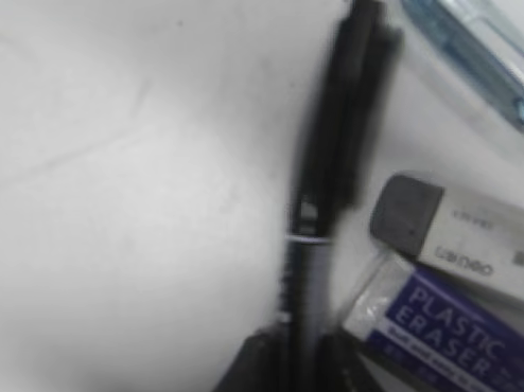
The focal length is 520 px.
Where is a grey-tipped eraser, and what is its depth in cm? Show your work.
Location: (496, 249)
Endpoints: (492, 289), (522, 210)
Span in the image = sqrt((522 - 492)**2 + (289 - 210)**2) = 85 px
Real span ~ 1.7 cm
Distance from the camera = focal length * real span / span in the image = 520 * 1.7 / 85 = 10.4 cm
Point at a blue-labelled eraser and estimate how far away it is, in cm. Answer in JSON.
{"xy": [465, 350], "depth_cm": 10.4}
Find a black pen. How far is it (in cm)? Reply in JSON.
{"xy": [329, 159], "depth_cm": 10.9}
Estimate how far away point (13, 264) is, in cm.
11.7
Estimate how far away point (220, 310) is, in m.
0.12
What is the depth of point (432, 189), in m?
0.11
